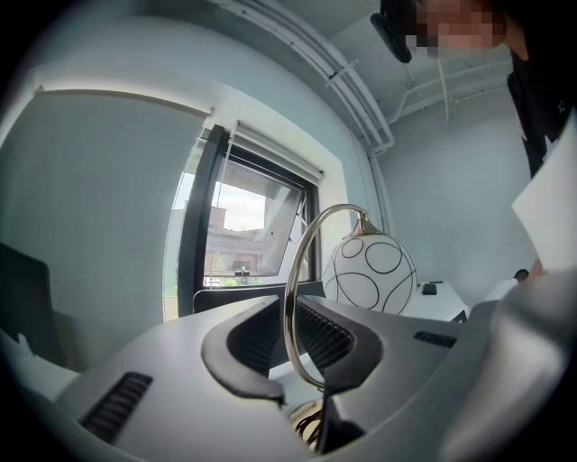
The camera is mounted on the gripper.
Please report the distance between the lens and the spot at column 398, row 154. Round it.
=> 1.6 m
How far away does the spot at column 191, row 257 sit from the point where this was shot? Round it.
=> 0.5 m
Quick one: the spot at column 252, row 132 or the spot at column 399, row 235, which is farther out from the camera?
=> The spot at column 399, row 235
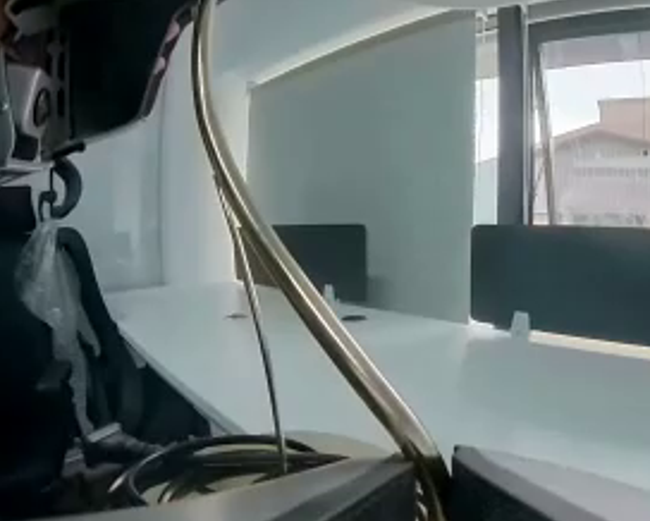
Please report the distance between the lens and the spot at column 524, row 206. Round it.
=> 0.9 m
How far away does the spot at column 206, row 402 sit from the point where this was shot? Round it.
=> 0.5 m
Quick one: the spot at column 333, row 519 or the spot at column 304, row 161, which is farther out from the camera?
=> The spot at column 304, row 161
